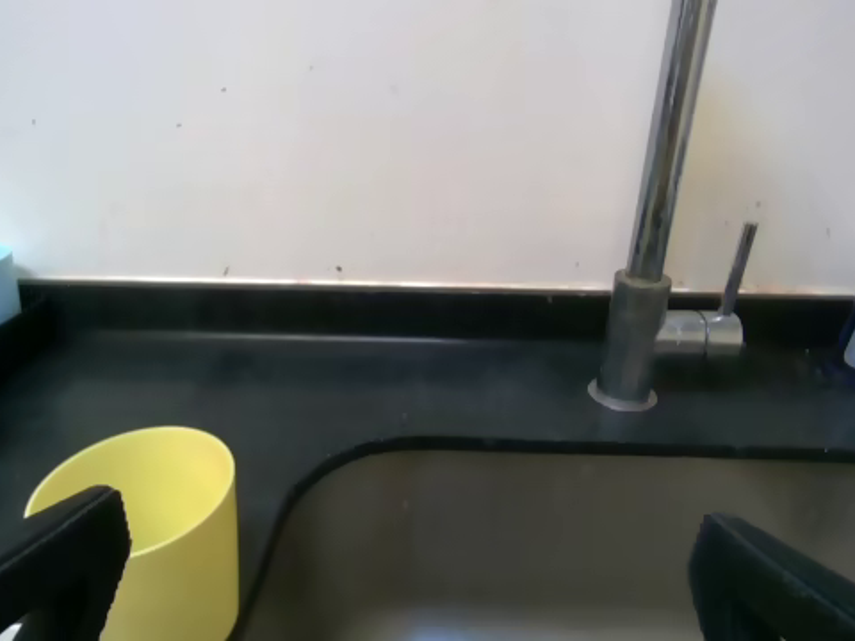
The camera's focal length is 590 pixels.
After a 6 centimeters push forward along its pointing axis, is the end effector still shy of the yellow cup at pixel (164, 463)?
Yes.

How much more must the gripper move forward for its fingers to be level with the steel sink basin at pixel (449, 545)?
Roughly 20.7 centimeters.

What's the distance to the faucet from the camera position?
Roughly 39.5 centimeters.

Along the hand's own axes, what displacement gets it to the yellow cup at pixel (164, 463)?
11.2 centimeters left / 10.2 centimeters down / 12.9 centimeters forward.

